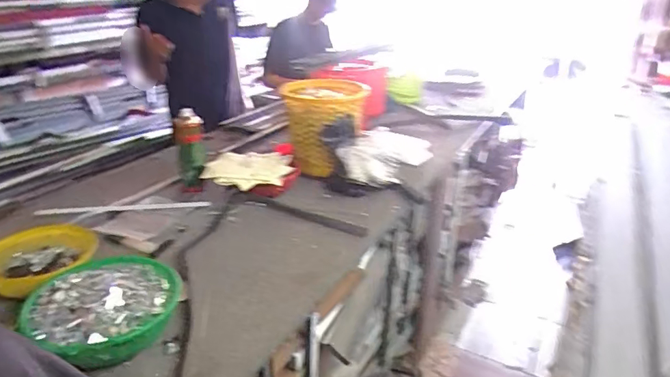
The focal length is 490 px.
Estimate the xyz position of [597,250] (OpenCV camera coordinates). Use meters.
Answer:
(0.652, 0.156, 1.210)

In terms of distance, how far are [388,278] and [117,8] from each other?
2.026 metres

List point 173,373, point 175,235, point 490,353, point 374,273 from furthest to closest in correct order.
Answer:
point 490,353 → point 374,273 → point 175,235 → point 173,373

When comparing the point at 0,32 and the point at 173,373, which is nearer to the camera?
the point at 173,373

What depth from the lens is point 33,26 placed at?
221.2 centimetres

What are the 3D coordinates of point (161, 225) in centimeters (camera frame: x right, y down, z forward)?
(-41.9, 8.9, 117.8)

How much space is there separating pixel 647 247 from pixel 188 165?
1.183 m

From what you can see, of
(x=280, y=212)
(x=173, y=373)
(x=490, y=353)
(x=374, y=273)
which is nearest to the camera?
(x=173, y=373)

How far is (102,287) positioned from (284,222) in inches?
18.25

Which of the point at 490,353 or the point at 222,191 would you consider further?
the point at 490,353

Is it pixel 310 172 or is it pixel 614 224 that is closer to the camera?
pixel 614 224

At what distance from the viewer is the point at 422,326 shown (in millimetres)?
1947

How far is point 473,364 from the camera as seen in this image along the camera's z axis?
81.13 inches

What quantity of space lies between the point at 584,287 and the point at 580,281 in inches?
0.64

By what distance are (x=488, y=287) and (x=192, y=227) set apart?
180.9 centimetres

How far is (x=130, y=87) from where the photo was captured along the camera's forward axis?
2710 millimetres

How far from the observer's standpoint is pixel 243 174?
128.2 centimetres

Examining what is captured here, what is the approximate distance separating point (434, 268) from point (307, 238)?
76.1 centimetres

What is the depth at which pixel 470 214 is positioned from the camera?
216.3 centimetres

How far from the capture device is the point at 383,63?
1.928 m

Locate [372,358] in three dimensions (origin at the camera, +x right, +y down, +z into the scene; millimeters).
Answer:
(113, 509, 1452)

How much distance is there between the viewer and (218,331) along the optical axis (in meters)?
0.831

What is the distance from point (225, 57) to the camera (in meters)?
2.349
